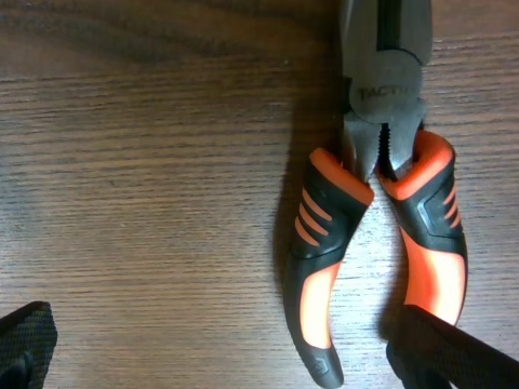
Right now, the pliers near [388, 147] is 6.2 cm from the gripper tips.
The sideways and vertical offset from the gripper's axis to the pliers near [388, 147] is 4.0 cm to the right and 4.6 cm up.
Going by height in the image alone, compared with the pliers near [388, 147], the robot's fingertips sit lower.
